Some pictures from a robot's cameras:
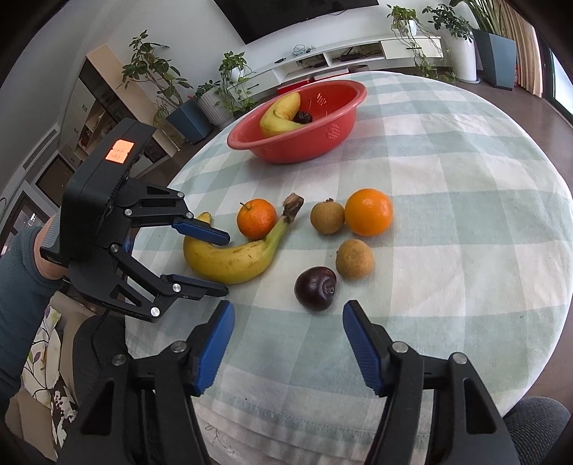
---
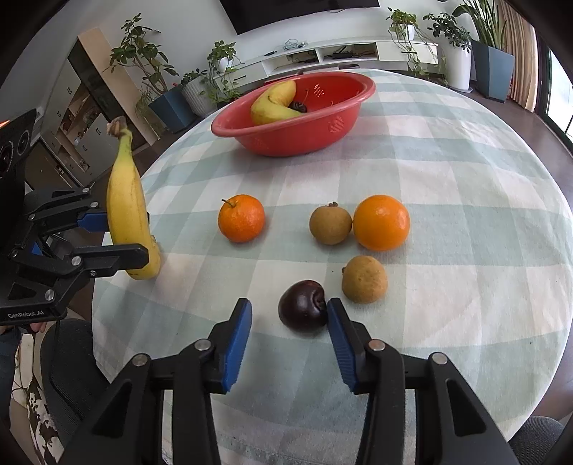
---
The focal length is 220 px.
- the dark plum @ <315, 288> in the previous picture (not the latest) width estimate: 1.1 inches.
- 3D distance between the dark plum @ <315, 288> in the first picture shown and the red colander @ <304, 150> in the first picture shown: 6.3 inches.
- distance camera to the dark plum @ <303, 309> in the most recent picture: 4.3 inches.
